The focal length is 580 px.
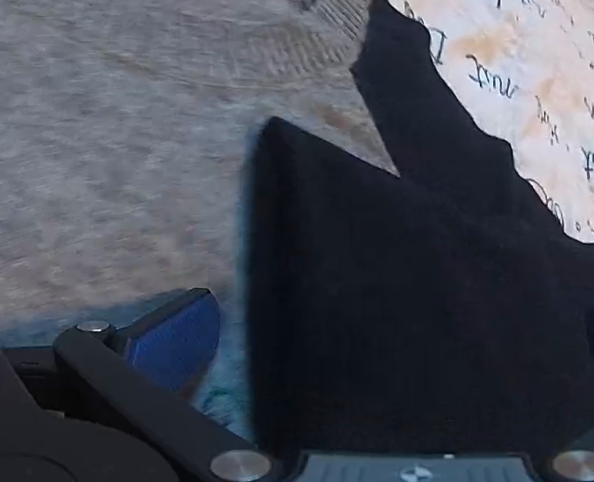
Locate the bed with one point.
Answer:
(577, 74)

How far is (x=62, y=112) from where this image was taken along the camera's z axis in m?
0.138

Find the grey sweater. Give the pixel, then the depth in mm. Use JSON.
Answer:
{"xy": [31, 44], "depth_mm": 136}

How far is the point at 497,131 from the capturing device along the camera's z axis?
0.982 feet

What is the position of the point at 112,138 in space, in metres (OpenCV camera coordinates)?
(-0.049, -0.025, 0.146)

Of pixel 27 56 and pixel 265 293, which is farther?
pixel 265 293

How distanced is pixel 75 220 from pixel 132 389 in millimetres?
64

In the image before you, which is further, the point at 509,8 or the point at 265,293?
the point at 509,8

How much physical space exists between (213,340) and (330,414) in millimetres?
44

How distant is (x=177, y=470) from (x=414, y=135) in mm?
193

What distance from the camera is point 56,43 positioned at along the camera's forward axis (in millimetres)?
141

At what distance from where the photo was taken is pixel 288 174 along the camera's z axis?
174mm

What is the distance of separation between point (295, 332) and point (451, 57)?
19.7 centimetres

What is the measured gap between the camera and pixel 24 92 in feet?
0.434

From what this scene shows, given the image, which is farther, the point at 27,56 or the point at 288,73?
the point at 288,73

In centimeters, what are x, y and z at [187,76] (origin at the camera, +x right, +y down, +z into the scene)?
(-3.4, -4.8, 16.8)

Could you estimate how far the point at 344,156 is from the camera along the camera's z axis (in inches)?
7.46

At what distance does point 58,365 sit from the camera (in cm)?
9.4

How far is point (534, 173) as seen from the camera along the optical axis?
30.8 centimetres
